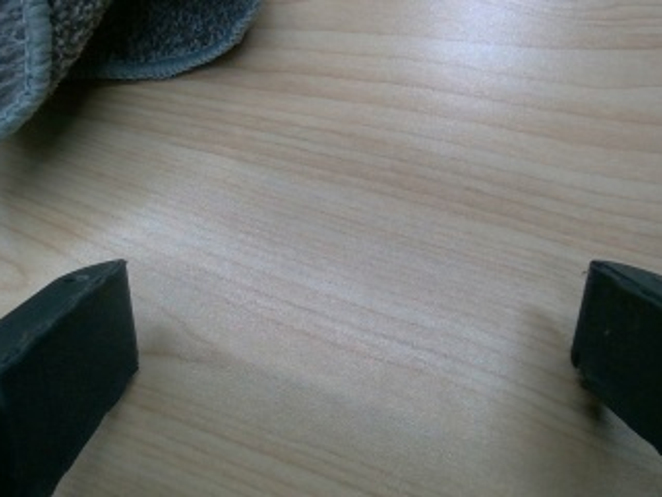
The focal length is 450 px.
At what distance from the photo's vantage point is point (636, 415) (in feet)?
0.24

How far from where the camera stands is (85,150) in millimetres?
119

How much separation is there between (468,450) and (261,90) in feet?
0.35

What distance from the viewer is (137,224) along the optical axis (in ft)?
0.36

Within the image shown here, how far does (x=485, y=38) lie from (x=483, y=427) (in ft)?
0.38

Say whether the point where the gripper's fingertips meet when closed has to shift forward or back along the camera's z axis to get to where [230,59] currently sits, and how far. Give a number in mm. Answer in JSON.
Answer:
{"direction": "forward", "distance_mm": 23}

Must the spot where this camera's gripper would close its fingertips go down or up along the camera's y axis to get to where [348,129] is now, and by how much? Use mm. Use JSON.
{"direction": "up", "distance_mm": 39}

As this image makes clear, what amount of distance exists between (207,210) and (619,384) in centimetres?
9.2

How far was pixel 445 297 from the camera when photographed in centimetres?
10.2

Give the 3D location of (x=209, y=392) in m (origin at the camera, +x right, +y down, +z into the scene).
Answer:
(-0.025, 0.030, 0.092)

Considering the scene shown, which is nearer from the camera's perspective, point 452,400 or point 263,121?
point 452,400

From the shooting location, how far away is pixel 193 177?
11.6cm

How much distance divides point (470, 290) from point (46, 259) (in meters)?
0.10

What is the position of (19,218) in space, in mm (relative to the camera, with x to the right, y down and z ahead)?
(-78, -7, 109)

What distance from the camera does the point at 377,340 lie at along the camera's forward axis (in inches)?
3.84

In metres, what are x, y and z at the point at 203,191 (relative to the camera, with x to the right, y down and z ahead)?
(-0.032, -0.015, 0.114)

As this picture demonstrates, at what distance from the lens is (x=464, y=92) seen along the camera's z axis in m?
0.13

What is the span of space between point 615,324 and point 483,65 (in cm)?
9.1

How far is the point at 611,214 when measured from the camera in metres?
0.11

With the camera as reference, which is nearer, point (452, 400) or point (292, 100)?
point (452, 400)

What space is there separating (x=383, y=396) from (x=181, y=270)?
0.05m

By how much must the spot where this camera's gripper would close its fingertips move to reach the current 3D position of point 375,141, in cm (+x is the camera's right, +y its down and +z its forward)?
(0.7, -3.5, 1.0)

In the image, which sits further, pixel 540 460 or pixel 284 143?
pixel 284 143

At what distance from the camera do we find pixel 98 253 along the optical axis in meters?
0.10

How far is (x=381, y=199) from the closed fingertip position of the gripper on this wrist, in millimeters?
20
